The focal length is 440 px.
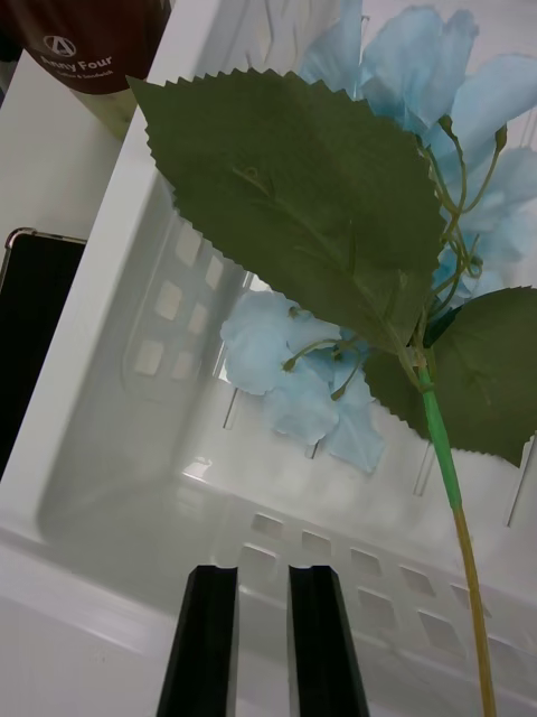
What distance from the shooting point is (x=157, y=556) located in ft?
0.511

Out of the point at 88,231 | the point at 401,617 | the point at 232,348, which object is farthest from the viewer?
the point at 88,231

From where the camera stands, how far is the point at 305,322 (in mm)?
226

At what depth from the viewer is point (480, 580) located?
22.1 centimetres

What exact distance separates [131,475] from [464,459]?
168 mm

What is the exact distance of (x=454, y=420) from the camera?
0.218 m

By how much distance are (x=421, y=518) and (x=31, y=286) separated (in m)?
0.254

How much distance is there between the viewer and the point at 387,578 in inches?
7.78

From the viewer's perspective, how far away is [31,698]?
25.0 centimetres

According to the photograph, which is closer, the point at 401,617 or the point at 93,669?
the point at 401,617

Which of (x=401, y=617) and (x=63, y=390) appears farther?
(x=401, y=617)

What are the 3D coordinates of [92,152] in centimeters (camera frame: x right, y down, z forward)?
(-10.8, -12.8, 26.9)

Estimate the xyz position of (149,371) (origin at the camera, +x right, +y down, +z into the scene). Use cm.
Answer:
(-5.0, 0.5, 18.7)

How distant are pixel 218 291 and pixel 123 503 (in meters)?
0.114

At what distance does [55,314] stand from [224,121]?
6.73 inches

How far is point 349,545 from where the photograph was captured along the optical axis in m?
0.220

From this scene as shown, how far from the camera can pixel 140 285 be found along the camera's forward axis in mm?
158

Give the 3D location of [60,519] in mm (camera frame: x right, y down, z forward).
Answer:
(-71, 55, 151)

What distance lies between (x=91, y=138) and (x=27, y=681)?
326 millimetres

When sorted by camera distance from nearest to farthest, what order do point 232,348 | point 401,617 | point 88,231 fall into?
point 401,617 < point 232,348 < point 88,231

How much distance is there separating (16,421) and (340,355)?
18.7 centimetres

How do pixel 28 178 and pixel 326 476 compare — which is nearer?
pixel 326 476

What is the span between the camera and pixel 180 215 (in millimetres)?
159
